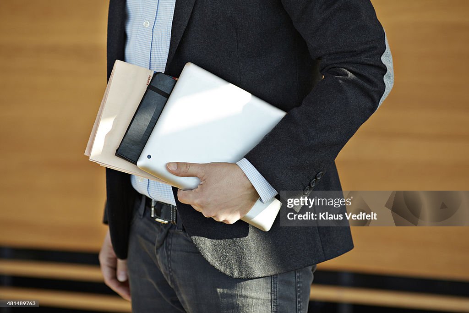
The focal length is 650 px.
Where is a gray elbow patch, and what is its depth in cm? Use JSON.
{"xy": [389, 72], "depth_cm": 108.2}
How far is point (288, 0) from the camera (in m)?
1.07
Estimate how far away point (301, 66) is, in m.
1.18
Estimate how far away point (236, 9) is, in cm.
112.1
